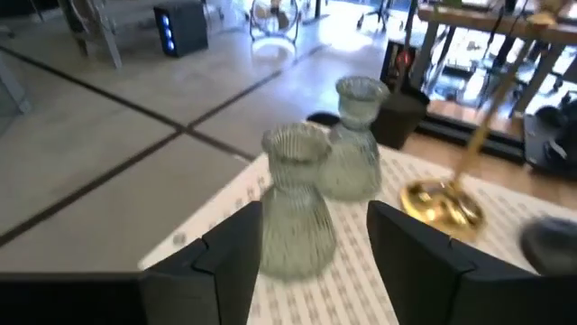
| gap fingertips the gold stem at (475, 143) | 15.3cm |
